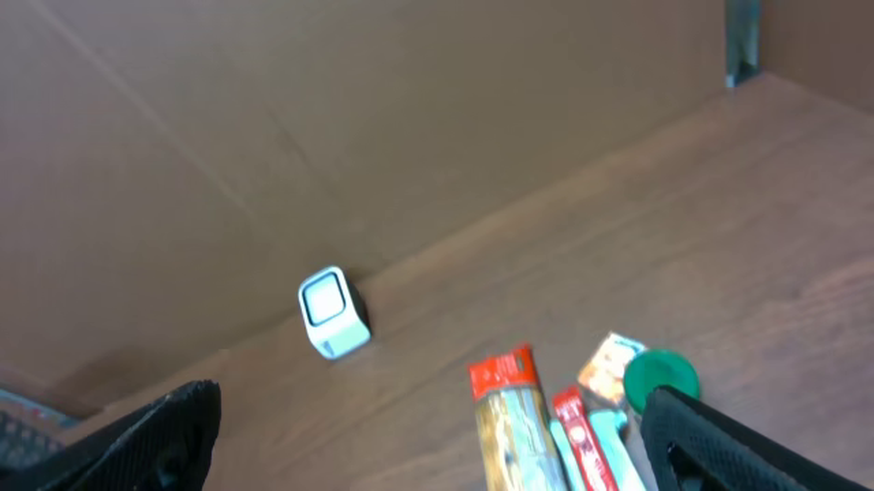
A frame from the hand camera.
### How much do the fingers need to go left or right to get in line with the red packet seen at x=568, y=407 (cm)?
right by 14.5 centimetres

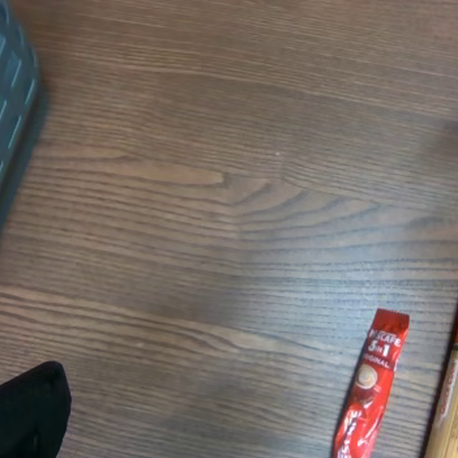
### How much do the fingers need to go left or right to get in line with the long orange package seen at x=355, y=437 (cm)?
right by 5.0 centimetres

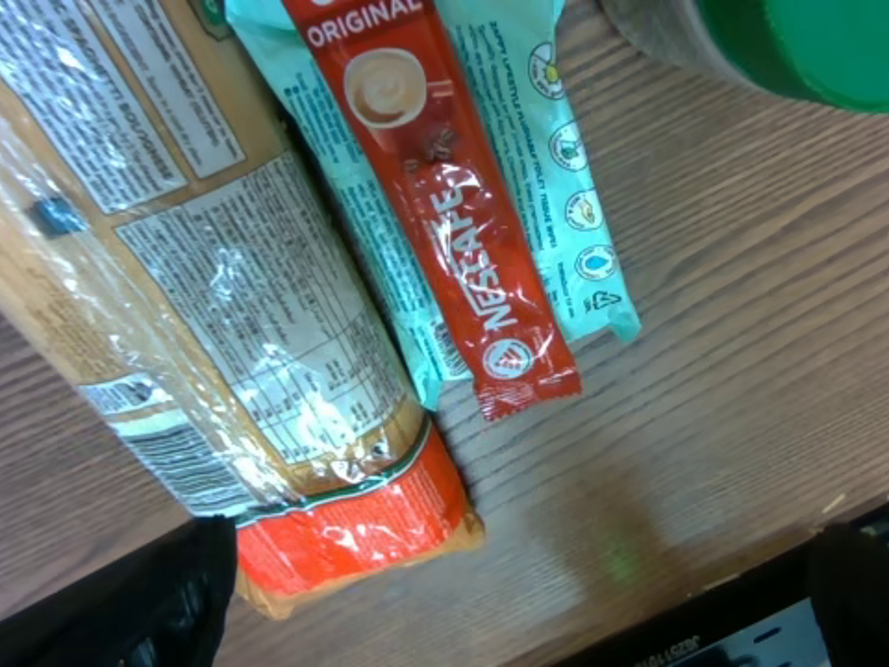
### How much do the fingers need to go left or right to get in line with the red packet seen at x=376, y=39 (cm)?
left by 3.1 centimetres

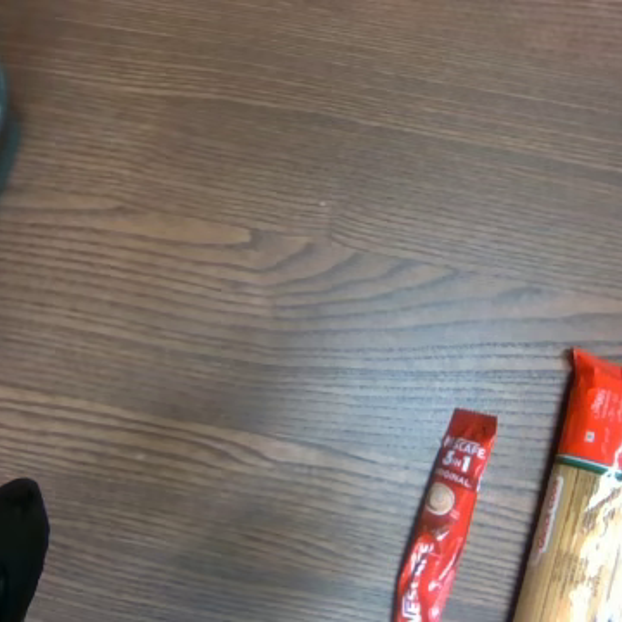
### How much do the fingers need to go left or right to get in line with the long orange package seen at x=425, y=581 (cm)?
right by 5.0 centimetres

